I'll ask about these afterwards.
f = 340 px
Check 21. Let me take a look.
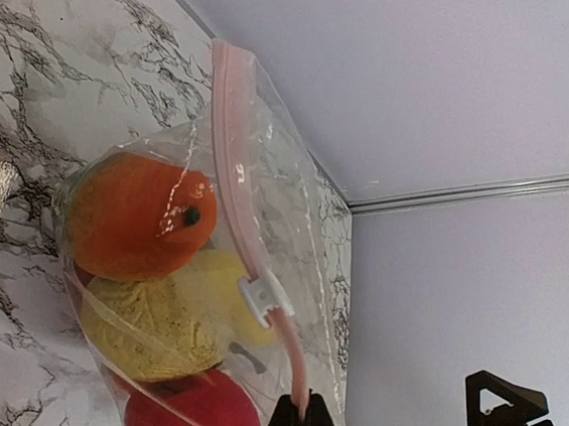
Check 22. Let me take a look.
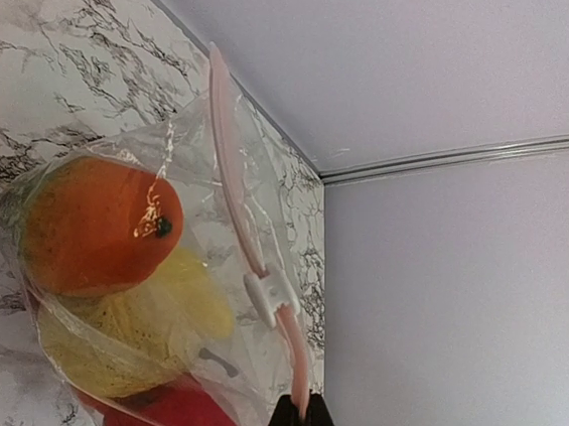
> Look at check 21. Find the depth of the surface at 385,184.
Its depth is about 0.858 metres.
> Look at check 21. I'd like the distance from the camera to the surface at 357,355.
Looks like 0.796 metres.
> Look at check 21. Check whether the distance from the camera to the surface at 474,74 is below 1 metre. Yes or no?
yes
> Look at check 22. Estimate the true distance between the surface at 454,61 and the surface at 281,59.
Roughly 0.310 metres.
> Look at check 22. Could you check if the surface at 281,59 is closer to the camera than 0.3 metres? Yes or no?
no
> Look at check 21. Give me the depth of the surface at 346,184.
Looks like 0.871 metres.
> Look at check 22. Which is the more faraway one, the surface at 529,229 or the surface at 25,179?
My answer is the surface at 529,229.
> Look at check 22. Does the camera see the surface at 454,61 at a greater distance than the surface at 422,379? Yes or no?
no
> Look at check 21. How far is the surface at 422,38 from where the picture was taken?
0.450 metres.
